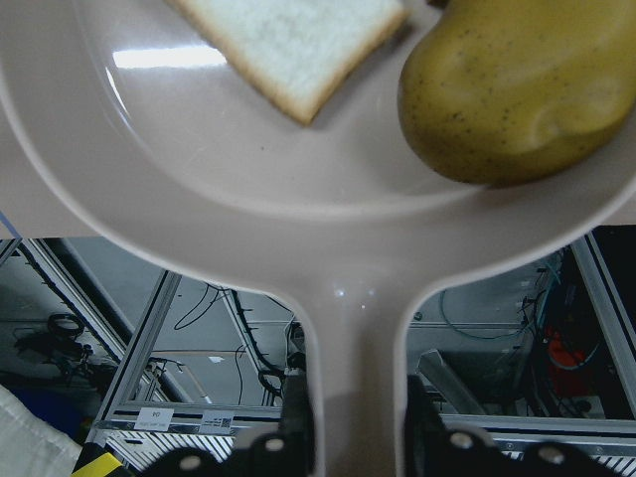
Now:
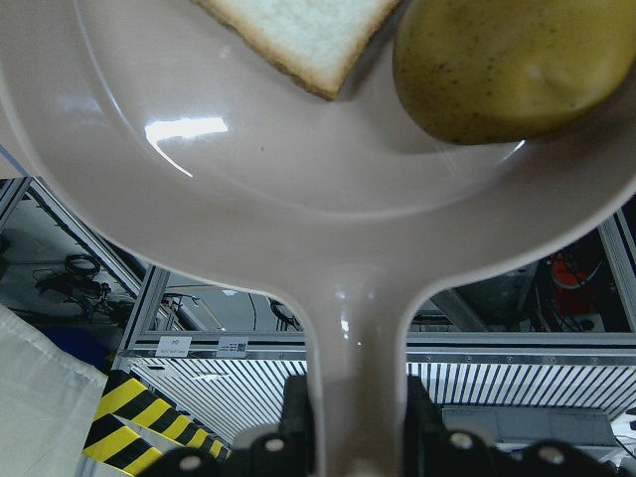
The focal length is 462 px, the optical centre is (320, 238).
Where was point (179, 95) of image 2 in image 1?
[189, 179]
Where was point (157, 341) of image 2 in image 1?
[137, 412]
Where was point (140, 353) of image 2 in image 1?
[118, 425]
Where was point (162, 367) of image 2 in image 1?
[140, 441]
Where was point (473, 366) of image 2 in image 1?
hidden
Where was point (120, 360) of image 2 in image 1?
[96, 432]
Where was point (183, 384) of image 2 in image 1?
hidden
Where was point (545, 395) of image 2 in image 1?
out of view
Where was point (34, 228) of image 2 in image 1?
[20, 285]
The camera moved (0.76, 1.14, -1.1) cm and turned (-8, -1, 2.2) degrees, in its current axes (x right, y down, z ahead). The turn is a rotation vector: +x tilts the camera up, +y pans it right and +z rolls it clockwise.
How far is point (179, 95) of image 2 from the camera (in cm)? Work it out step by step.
Same point in image 1: (189, 179)
Lens distortion: small
Corrected for the turn = (189, 179) rotated by (8, 1, -2.2) degrees = (191, 117)
Parallax in y = 117 - 95 = 22 px
Pixels from centre = 117 - 238 = -121 px
Depth = (focal length * move down - pixels from centre * move ahead) / parallax = (462 * 1.14 - (-121) * (-1.1)) / 22 = (526.68 - 133.1) / 22 = 393.58 / 22 = 17.9 cm
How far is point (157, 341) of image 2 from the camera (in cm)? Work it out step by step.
Same point in image 1: (137, 412)
Lens distortion: small
Corrected for the turn = (137, 412) rotated by (8, 1, -2.2) degrees = (159, 347)
Parallax in y = 347 - 341 = 6 px, too small to triangulate
Depth by eye: about 104.4 cm
